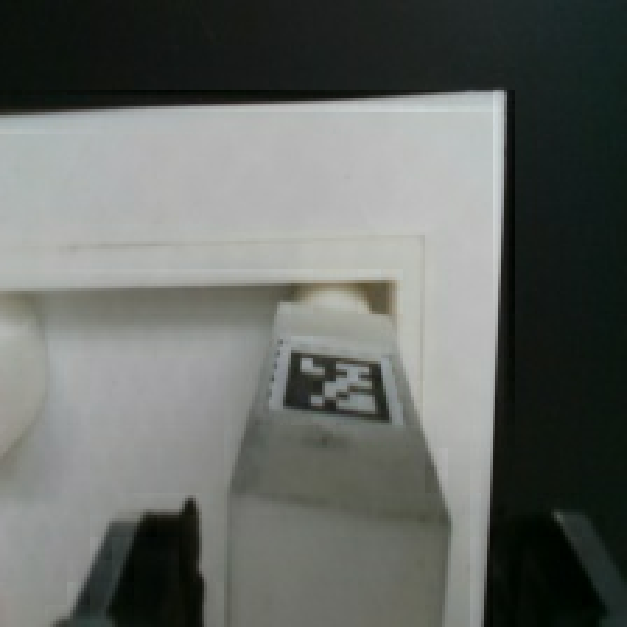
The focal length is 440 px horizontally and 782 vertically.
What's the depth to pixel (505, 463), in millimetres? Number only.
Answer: 157
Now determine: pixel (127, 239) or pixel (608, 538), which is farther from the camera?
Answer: pixel (608, 538)
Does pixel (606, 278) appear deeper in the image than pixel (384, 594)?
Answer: Yes.
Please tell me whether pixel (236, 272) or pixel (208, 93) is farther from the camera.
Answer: pixel (208, 93)
